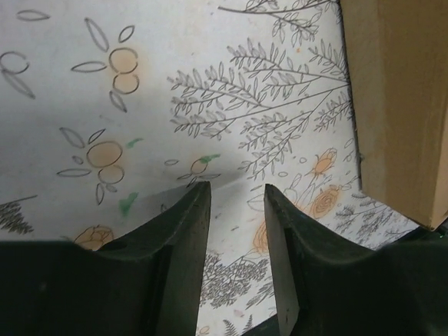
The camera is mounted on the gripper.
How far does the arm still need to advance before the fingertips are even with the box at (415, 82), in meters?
0.029 m.
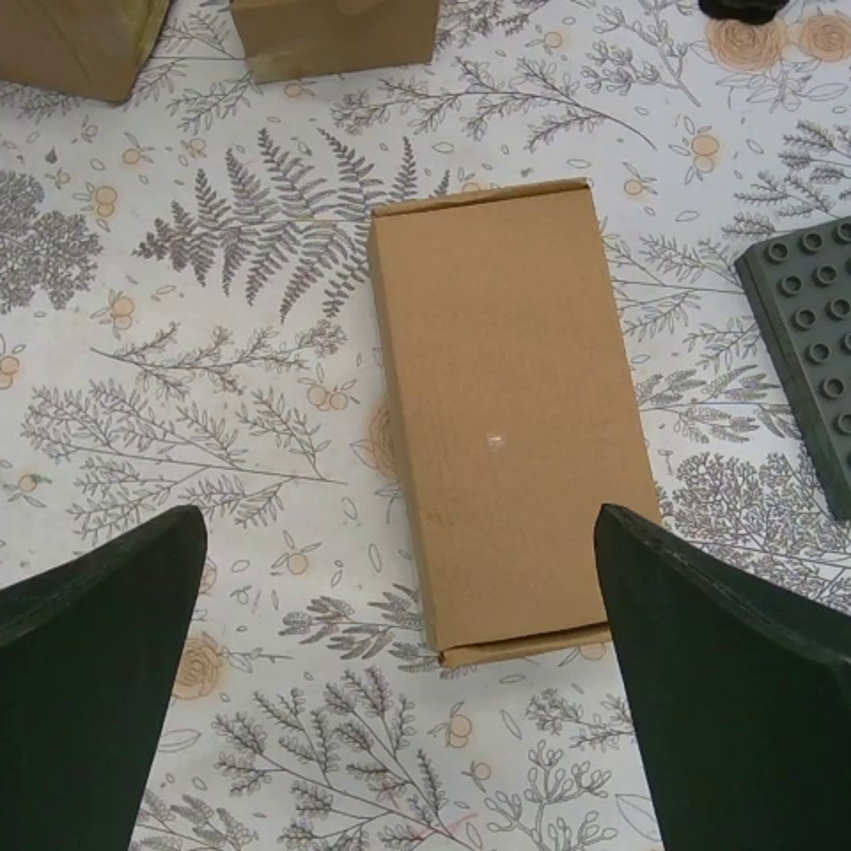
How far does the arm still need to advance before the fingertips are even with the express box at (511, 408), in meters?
0.098 m.
